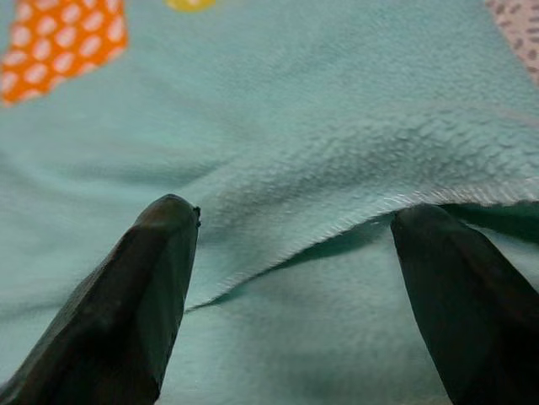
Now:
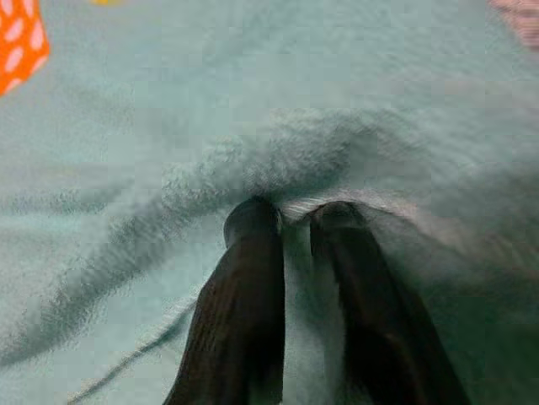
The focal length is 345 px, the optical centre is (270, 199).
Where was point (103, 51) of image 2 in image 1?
[180, 51]
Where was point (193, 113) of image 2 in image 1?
[261, 113]
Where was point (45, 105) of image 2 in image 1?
[121, 89]
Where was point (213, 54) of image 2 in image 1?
[283, 68]
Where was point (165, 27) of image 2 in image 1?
[241, 40]
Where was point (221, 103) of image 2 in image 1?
[287, 108]
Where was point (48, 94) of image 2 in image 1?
[124, 81]
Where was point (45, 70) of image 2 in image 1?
[122, 60]
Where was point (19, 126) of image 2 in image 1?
[94, 105]
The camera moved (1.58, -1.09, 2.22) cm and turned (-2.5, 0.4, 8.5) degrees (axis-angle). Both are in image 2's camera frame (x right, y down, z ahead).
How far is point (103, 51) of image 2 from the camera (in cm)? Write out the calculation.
In image 1: (180, 51)
Lens distortion: small
Corrected for the turn = (180, 51) rotated by (2.5, -0.4, -8.5) degrees = (153, 48)
Shift in x = 153 - 103 = 50 px
Pixels from centre = 153 - 270 = -117 px
Depth = (focal length * move right - pixels from centre * move ahead) / shift = (345 * 1.58 - (-117) * 2.22) / 50 = (545.1 - (-259.74)) / 50 = 804.84 / 50 = 16.1 cm
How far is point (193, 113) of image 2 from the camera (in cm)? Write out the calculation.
In image 1: (261, 113)
Lens distortion: small
Corrected for the turn = (261, 113) rotated by (2.5, -0.4, -8.5) degrees = (245, 99)
Shift in x = 245 - 193 = 52 px
Pixels from centre = 245 - 270 = -25 px
Depth = (focal length * move right - pixels from centre * move ahead) / shift = (345 * 1.58 - (-25) * 2.22) / 52 = (545.1 - (-55.5)) / 52 = 600.6 / 52 = 11.6 cm
